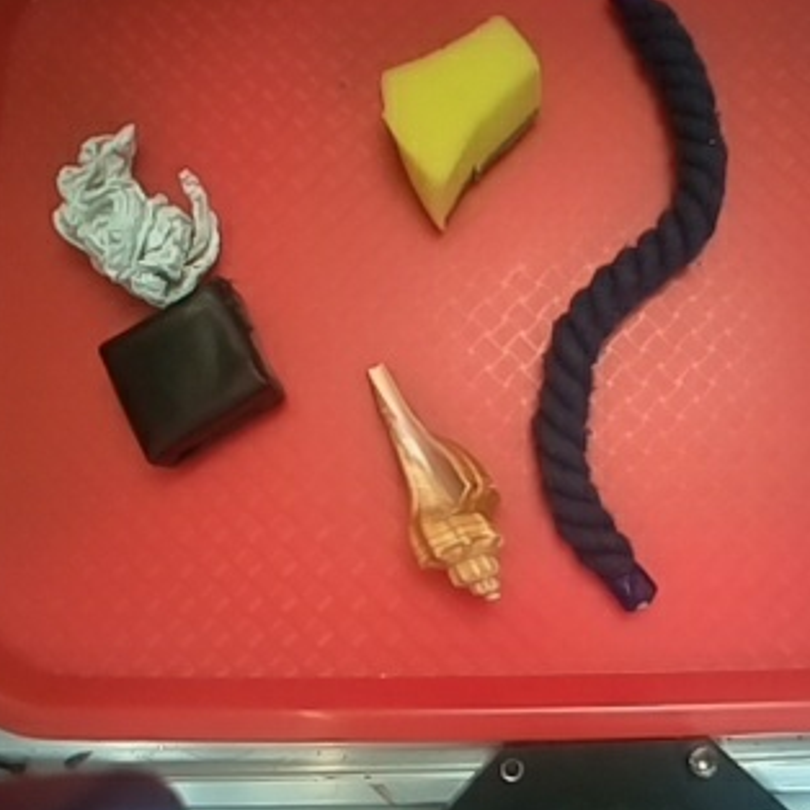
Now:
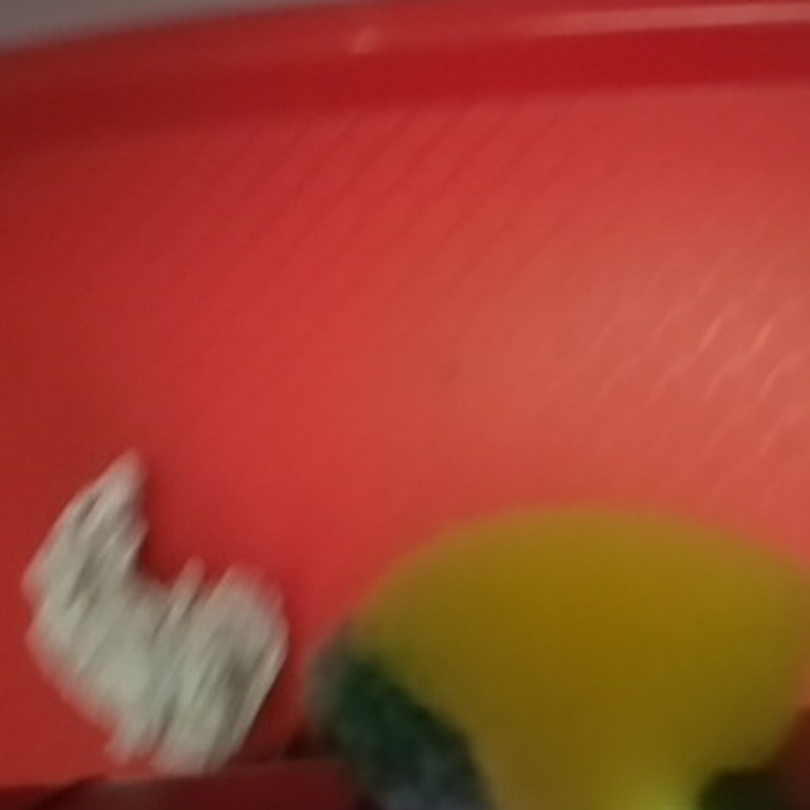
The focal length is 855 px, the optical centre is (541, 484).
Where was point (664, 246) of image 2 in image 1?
[470, 15]
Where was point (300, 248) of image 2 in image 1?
[250, 14]
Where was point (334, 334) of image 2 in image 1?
[267, 61]
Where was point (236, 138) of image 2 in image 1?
out of view
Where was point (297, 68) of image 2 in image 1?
out of view
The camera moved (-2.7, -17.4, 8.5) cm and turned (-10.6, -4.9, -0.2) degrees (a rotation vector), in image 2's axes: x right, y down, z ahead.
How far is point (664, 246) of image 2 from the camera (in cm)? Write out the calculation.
In image 1: (470, 15)
Lens distortion: too large to triangulate
Estimated depth ≈ 18.6 cm
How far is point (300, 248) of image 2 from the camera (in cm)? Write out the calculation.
In image 1: (250, 14)
Lens distortion: too large to triangulate
Estimated depth ≈ 18.9 cm
